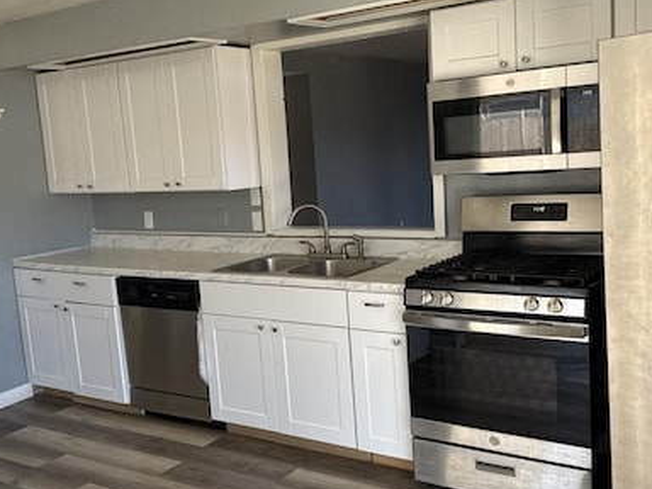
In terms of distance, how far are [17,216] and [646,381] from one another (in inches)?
153

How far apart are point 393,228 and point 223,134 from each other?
1.05 meters

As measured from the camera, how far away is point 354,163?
18.4ft

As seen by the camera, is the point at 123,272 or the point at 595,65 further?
the point at 123,272

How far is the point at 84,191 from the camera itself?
478cm

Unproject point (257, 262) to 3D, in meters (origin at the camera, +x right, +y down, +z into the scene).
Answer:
(-0.38, 0.10, 4.13)

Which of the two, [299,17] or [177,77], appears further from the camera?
[177,77]

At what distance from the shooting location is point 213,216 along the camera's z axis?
181 inches

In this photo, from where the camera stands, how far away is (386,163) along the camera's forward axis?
5.72 meters

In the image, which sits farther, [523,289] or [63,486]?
[63,486]

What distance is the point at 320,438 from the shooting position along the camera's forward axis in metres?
3.54

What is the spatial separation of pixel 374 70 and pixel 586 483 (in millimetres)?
3390

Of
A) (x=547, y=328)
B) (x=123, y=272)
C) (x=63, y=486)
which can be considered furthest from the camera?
(x=123, y=272)

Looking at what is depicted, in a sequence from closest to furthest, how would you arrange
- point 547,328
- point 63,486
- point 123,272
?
1. point 547,328
2. point 63,486
3. point 123,272

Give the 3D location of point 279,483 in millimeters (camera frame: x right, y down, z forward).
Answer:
(-207, 1060, 3310)

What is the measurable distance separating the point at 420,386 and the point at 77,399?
8.16ft

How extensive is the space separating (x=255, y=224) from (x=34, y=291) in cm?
143

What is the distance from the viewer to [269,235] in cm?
439

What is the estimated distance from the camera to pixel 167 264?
4.21 metres

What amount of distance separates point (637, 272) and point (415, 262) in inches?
58.6

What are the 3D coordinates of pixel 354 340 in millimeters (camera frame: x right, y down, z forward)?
(125, 429, 3342)

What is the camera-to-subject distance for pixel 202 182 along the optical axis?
4.20 metres

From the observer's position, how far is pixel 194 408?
400 centimetres
